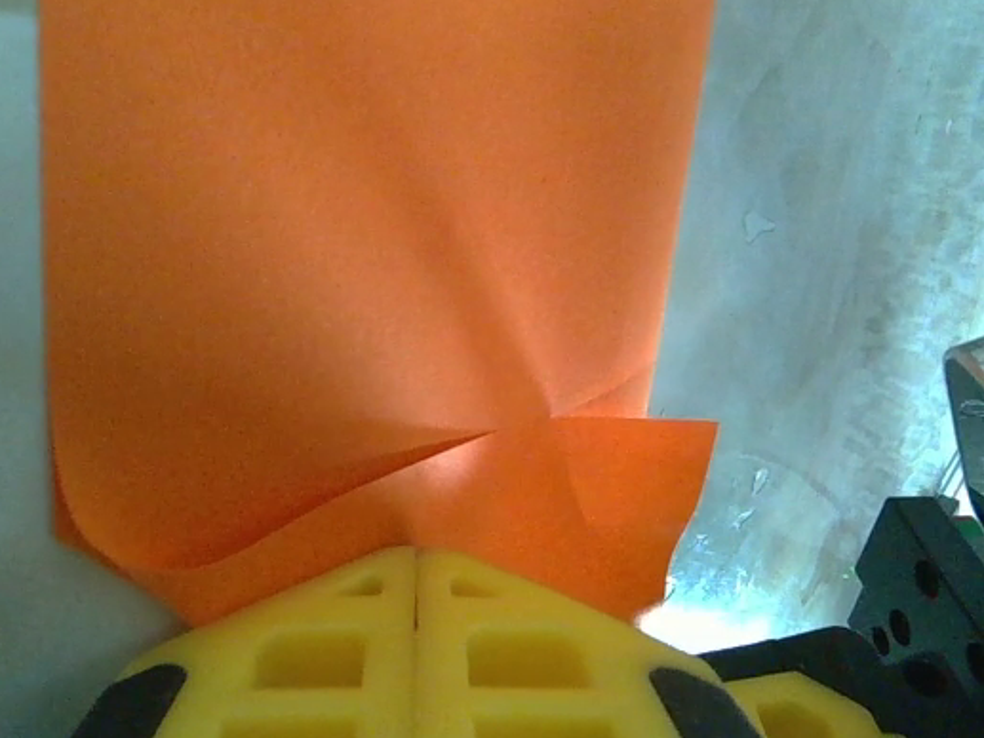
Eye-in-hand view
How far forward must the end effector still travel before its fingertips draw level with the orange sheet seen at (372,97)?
0.3 inches
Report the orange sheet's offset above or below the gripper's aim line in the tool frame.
2.3 inches up
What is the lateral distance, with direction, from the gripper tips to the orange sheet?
0.2 inches left
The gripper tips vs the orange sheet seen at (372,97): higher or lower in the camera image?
lower
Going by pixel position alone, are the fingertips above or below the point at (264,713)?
above
